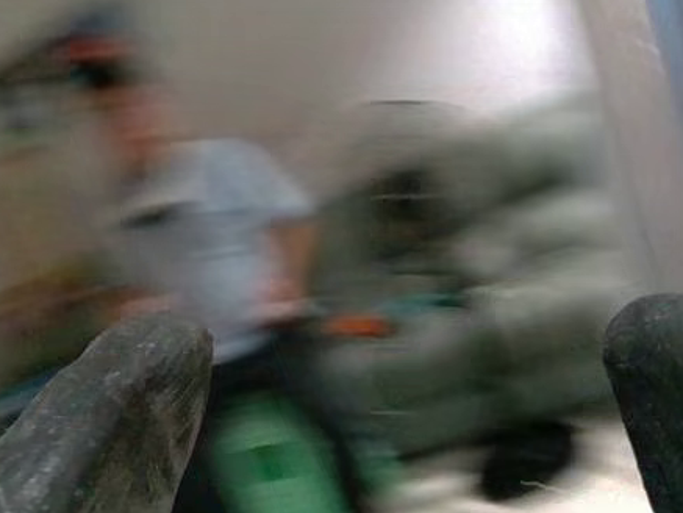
> Distance of pixel (0, 485) from the lens, in centimeters? Roughly is fine. Answer in a sentence.
The range from the camera to pixel (0, 485) is 6 cm.
> What's the camera's distance to pixel (11, 465), in centimeters? Roughly is fine. Answer in a sentence.
The depth of pixel (11, 465) is 6 cm.
> What's the camera's distance to pixel (630, 377), in centimeters? Roughly is fine. Answer in a sentence.
Pixel (630, 377) sits 9 cm from the camera.
> I need to know which of pixel (28, 418) and pixel (652, 310) is farther from the camera. Answer in a sentence.
Of pixel (28, 418) and pixel (652, 310), the more remote from the camera is pixel (652, 310).
> What distance separates pixel (658, 338) from the camera, in centimeters? Roughly is fine. Answer in a sentence.
Pixel (658, 338) lies at roughly 8 cm from the camera.
> Report the depth value at pixel (171, 443). [centimeters] Roughly is fine. Answer in a sentence.
The camera is separated from pixel (171, 443) by 8 cm.
> How far are pixel (171, 443) and pixel (652, 310) from each other, in centimeters? Roughly is fine. Answer in a sentence.
A straight line from pixel (171, 443) to pixel (652, 310) would be 7 cm long.
